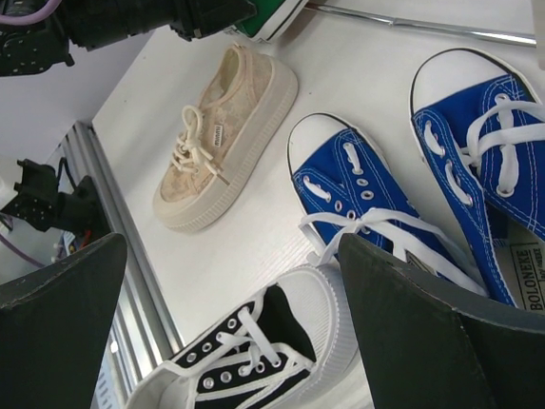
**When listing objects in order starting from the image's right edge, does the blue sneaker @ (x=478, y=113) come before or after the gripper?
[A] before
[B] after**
A

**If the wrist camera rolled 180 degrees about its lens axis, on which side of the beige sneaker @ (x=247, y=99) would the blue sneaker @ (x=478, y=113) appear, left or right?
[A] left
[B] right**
A

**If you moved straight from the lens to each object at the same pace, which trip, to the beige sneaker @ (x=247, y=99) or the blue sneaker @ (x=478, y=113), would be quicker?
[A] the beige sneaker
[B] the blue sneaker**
B

